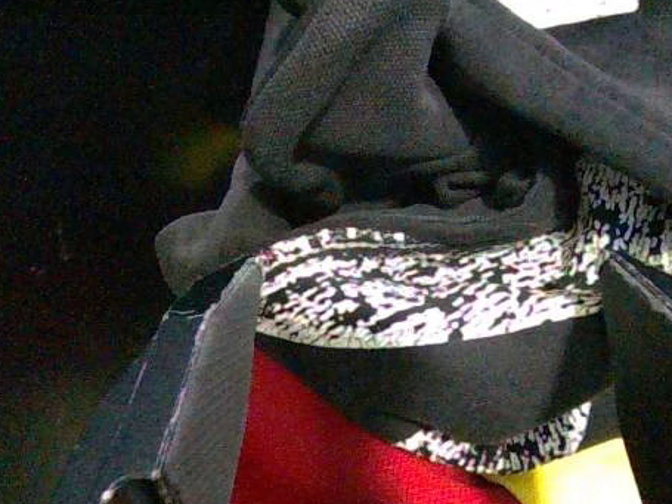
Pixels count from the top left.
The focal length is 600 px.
Input: Give me the range from the camera to the spot at <603, 408>. Give it in m.
Output: ~0.127 m
Input: When you look at this photo, can you tell me which of the two, the spot at <408, 433> or the spot at <248, 287>, is positioned farther away from the camera that took it?
Output: The spot at <408, 433>
Input: Camera distance of the spot at <346, 113>? Give it in m.
Output: ~0.118 m
